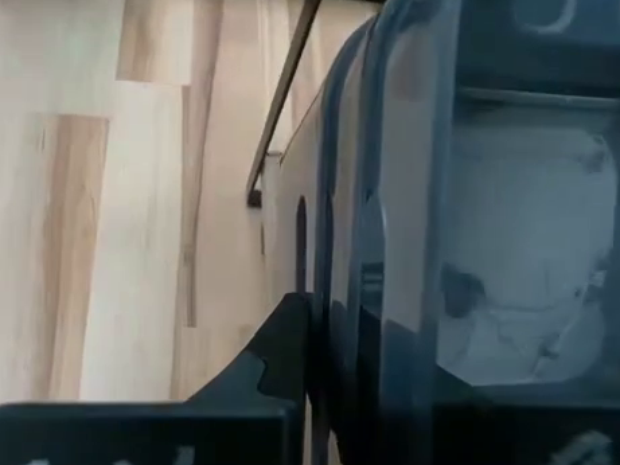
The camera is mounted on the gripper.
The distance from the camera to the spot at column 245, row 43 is 11.8 in.
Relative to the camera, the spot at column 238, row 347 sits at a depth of 8.8 in.
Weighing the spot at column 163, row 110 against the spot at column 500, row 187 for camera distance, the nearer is the spot at column 500, row 187.
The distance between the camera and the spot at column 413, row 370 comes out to 2.6 in.
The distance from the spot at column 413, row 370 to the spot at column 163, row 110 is 9.6 in.
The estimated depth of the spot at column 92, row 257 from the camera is 8.6 in.
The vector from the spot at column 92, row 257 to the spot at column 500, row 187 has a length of 7.6 in.
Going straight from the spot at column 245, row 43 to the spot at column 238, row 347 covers 8.1 in.
